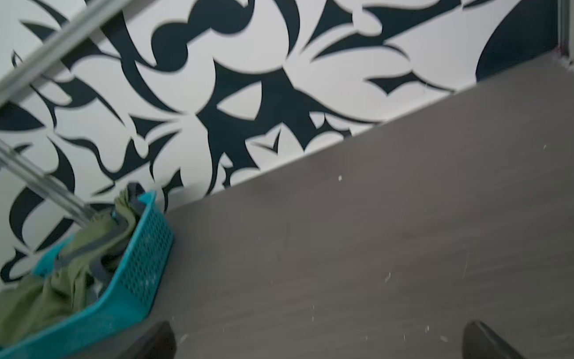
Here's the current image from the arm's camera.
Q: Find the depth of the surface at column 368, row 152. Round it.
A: 21 inches
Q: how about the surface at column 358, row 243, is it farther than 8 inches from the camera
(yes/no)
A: Yes
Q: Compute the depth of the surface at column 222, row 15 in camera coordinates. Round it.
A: 21 inches
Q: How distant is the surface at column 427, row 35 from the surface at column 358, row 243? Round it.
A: 14 inches
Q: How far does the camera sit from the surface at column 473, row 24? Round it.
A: 18 inches
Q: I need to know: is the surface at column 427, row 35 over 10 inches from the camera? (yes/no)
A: Yes
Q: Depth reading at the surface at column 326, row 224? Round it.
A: 19 inches
